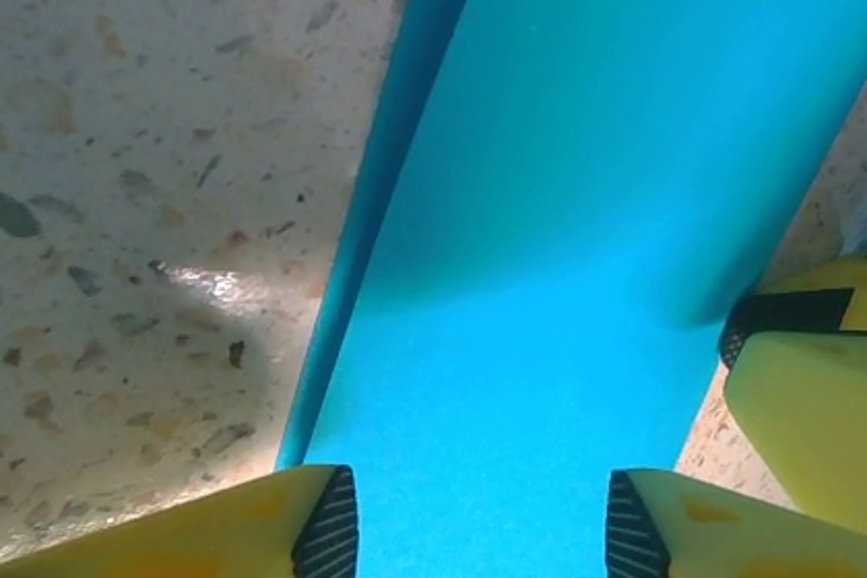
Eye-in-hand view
Please say distance from gripper finger tip until the paper at pixel (636, 168). Measure in cm. No need to be exact. Answer in JSON.
=> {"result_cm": 5}
